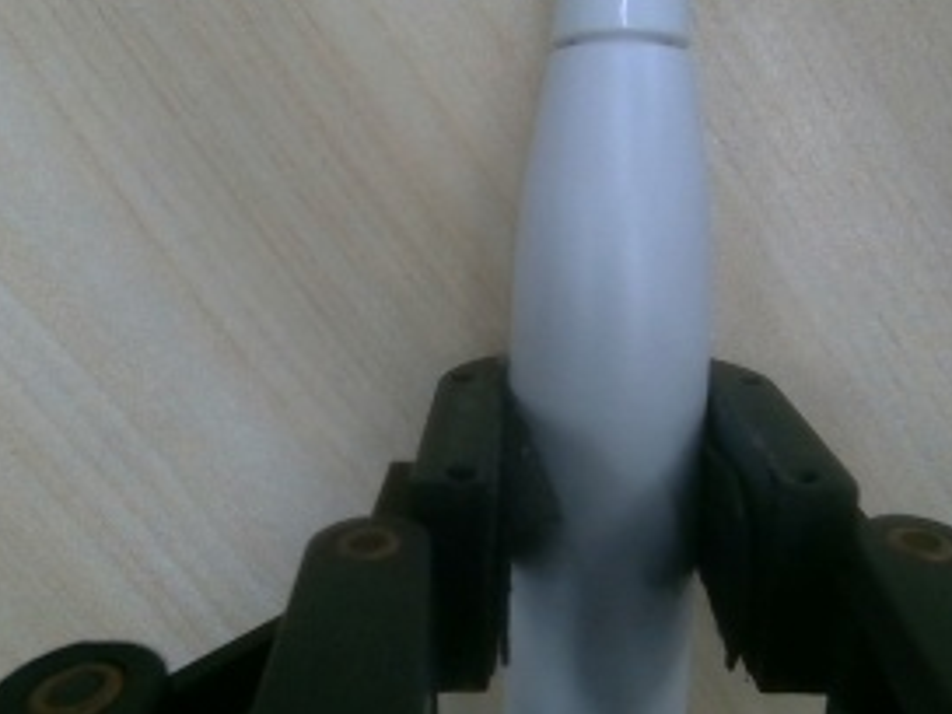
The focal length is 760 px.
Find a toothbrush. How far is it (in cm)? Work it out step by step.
Pixel: (607, 351)
Opposite edges: (511, 366), (704, 369)
Span in pixels = sqrt((704 - 511)^2 + (369 - 366)^2) = 193 px
Actual span: about 2.2 cm
Distance from the camera = focal length * actual span / span in pixels = 760 * 2.2 / 193 = 8.7 cm
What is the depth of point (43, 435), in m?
0.12
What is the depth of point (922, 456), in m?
0.12
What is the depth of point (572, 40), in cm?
8.3
